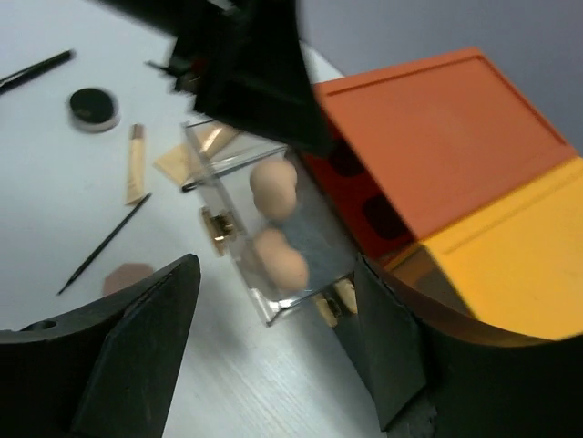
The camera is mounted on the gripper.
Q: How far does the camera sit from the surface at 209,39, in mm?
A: Maybe 171 millimeters.
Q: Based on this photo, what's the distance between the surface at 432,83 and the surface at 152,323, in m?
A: Roughly 0.358 meters.
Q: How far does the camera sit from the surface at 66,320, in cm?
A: 8.0 centimeters from the camera.
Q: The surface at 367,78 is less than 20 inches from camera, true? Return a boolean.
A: True
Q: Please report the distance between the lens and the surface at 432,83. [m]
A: It's 0.357 meters away.
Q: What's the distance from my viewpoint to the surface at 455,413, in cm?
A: About 6.4 centimeters.
